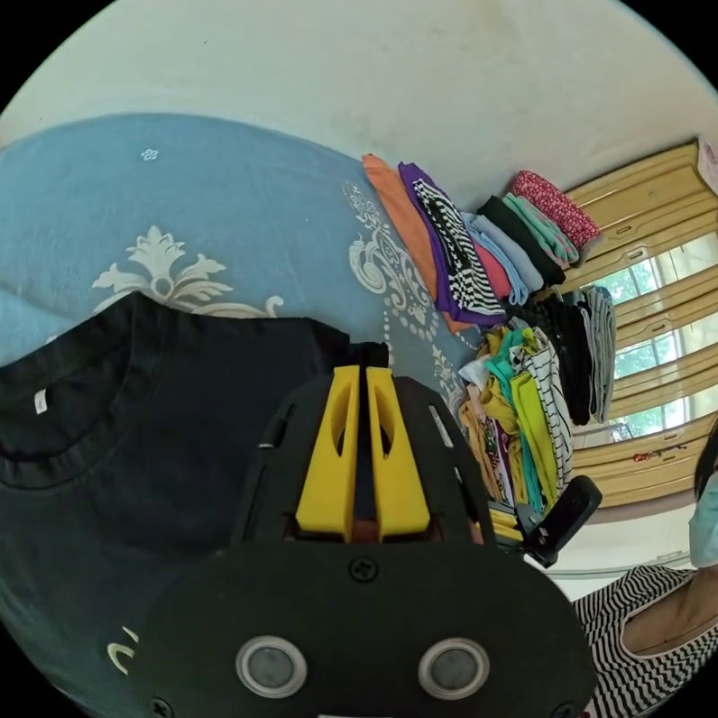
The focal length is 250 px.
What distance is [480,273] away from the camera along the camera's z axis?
2.471ft

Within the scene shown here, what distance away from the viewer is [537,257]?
2.646 feet

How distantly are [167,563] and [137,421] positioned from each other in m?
0.138

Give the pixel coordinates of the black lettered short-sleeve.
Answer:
[106,441]

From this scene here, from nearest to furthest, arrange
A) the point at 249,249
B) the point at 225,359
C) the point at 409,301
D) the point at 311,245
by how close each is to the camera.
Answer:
the point at 225,359
the point at 249,249
the point at 311,245
the point at 409,301

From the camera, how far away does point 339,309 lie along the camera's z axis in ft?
1.274

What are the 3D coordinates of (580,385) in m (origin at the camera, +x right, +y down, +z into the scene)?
(0.823, 0.083, 0.720)

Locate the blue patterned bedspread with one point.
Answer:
(152, 200)

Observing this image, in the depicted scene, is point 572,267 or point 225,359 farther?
point 572,267

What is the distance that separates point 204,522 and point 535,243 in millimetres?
1204

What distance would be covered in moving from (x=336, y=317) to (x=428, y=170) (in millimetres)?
742

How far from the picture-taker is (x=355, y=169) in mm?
572

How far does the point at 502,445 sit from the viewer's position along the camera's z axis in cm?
50.2

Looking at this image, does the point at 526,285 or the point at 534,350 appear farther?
the point at 526,285

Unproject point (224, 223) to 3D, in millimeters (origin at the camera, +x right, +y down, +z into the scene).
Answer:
(-183, -188, 292)

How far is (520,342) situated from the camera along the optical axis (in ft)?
1.986

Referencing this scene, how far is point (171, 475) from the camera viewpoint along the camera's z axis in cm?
18.1

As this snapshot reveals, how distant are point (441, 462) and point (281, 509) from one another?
0.166 ft

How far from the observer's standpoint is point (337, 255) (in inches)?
16.63
